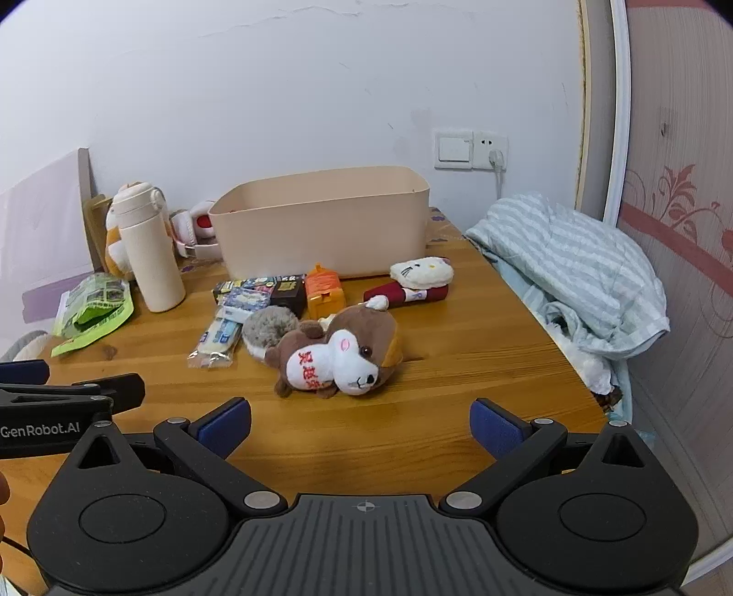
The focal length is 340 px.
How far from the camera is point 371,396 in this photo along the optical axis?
28.9 centimetres

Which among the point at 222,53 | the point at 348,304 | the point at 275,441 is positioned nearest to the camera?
the point at 275,441

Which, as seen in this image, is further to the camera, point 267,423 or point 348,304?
point 348,304

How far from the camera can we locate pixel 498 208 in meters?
0.565

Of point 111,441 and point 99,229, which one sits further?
point 99,229

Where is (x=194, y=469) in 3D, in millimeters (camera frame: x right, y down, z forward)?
(-38, 32, 65)

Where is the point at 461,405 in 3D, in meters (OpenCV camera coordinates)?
(0.081, 0.068, 0.272)

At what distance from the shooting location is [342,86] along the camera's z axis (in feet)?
1.798

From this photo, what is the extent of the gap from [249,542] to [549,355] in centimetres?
33.4

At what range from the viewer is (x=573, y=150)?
2.084 ft

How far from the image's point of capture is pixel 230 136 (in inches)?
22.82

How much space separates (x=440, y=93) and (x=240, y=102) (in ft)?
1.309

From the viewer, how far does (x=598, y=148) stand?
0.608 metres

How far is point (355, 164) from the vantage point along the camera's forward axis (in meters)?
0.644

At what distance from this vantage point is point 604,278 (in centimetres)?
39.0

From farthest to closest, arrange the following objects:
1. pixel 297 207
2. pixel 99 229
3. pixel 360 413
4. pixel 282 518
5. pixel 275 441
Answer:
pixel 99 229
pixel 297 207
pixel 360 413
pixel 275 441
pixel 282 518

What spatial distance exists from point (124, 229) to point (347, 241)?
0.969 ft

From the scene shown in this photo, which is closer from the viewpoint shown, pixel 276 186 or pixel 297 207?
pixel 297 207

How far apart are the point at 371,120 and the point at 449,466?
24.61 inches

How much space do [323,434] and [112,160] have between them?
0.764 metres

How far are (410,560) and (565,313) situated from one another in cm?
46.6

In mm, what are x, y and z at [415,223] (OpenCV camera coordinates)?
(63, -123, 410)

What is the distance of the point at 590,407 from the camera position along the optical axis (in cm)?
24.9
